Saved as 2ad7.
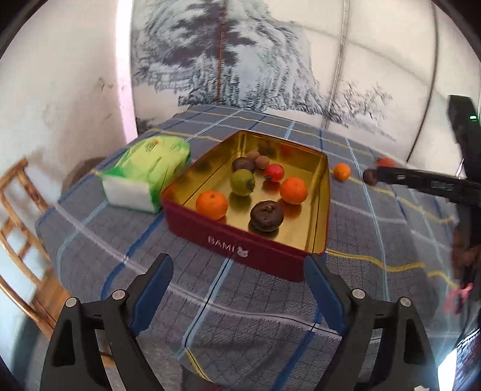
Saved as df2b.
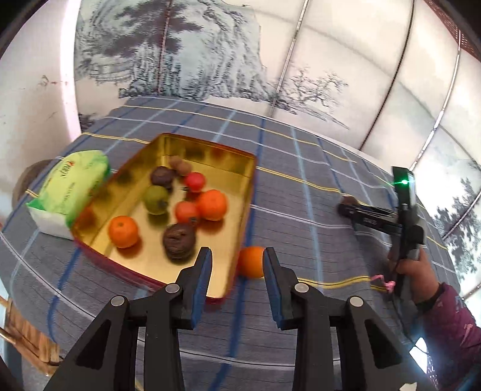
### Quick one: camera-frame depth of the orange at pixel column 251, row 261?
Its depth is about 185 millimeters.

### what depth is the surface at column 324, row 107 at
694 millimeters, roughly.

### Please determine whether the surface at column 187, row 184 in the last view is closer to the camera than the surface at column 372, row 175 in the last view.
Yep

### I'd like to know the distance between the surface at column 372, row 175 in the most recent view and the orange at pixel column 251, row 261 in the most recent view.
About 571 millimeters, straight-line.

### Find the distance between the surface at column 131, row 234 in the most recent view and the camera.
Close to 178 millimeters.

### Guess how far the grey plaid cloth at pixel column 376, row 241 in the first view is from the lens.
Roughly 222 millimeters from the viewpoint.

